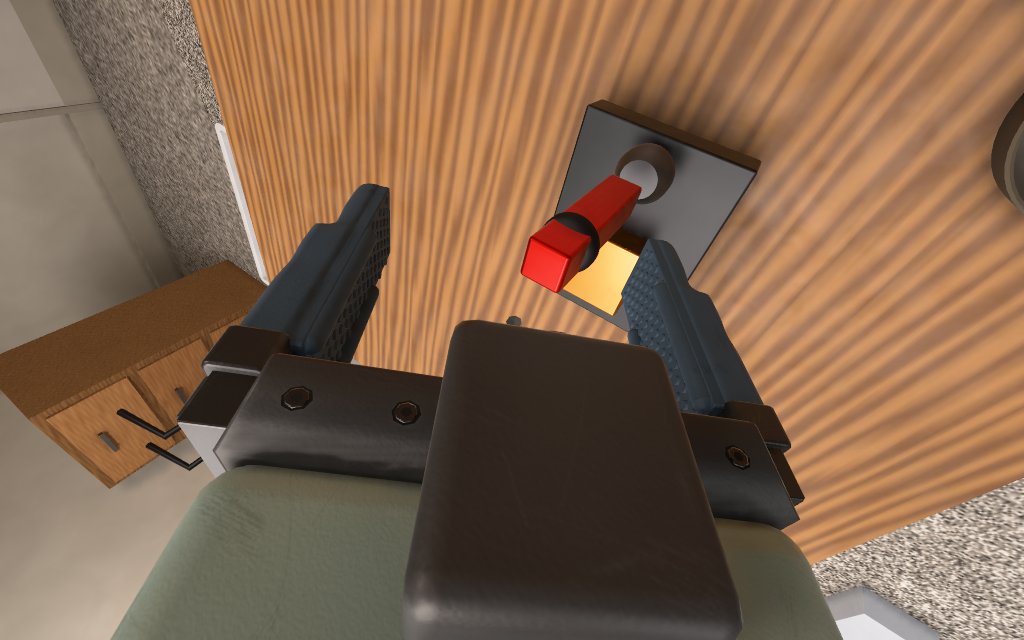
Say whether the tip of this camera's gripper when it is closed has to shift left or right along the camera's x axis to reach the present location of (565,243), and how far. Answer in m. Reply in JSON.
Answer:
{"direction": "right", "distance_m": 0.020}

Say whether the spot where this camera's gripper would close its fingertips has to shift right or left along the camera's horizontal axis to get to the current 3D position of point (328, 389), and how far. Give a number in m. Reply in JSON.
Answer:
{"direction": "left", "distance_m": 0.033}

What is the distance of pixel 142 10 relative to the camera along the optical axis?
1.862 meters

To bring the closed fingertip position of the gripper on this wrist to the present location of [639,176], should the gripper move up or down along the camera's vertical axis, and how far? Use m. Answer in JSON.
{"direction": "up", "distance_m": 0.060}

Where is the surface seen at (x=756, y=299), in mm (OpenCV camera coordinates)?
(199, -17, 330)

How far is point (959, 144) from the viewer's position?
0.746 feet

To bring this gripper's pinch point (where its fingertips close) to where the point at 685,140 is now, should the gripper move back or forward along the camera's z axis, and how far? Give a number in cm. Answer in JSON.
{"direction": "forward", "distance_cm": 10.9}

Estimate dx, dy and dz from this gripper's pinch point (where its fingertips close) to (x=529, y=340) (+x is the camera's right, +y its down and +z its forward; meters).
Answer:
(0.001, 0.032, -0.100)

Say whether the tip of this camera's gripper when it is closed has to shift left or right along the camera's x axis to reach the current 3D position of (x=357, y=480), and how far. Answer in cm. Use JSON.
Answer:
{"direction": "left", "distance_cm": 2.5}

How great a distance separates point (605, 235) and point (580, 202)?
20mm

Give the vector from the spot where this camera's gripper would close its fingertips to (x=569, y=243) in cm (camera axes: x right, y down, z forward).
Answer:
(2.2, -0.2, 0.9)

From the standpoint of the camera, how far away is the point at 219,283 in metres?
2.682

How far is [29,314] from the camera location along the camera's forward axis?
2902 mm

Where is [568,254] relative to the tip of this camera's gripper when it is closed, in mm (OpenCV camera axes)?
(21, 3, 4)

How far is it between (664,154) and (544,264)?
13.8 centimetres

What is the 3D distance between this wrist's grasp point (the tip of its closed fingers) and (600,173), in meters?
0.177

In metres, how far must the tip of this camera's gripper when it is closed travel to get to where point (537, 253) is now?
0.013

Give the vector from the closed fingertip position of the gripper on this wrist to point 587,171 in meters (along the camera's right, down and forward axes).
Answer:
(0.055, -0.083, 0.149)

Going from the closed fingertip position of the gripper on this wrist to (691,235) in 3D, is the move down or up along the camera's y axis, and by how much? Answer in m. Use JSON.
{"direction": "up", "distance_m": 0.031}
